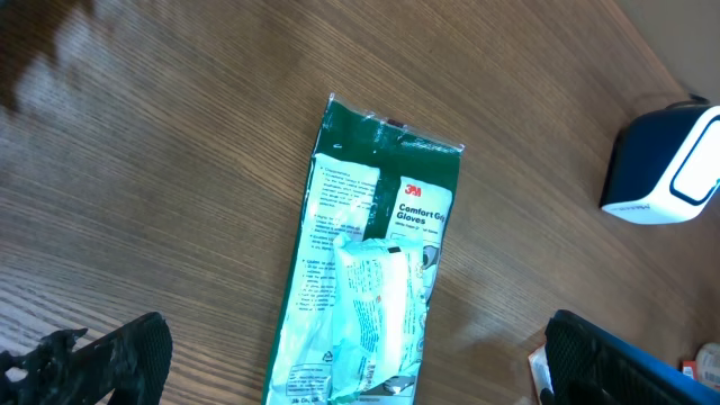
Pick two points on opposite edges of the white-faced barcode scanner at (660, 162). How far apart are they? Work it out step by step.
True span ≈ 12.1 cm
Edges: (660, 110), (660, 223)
Span in pixels = 223 − 110 = 113 px
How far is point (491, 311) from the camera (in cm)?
35.6
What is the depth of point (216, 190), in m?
0.25
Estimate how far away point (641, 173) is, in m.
0.38
